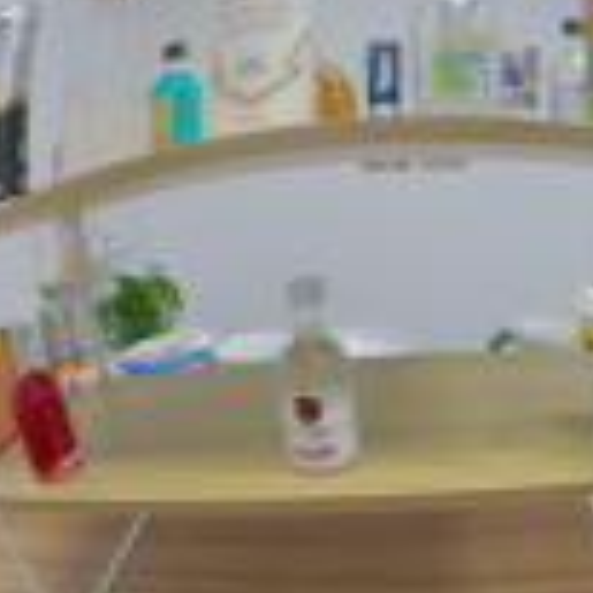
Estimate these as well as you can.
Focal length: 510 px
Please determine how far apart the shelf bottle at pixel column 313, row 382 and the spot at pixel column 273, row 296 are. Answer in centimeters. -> 195.3
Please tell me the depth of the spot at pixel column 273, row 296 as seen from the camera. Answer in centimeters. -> 218.6
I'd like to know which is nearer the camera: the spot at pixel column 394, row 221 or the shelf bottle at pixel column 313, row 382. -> shelf bottle at pixel column 313, row 382
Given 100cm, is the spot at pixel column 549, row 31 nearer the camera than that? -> no
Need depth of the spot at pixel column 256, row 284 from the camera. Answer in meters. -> 2.185
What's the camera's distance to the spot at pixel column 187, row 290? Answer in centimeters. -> 224.7
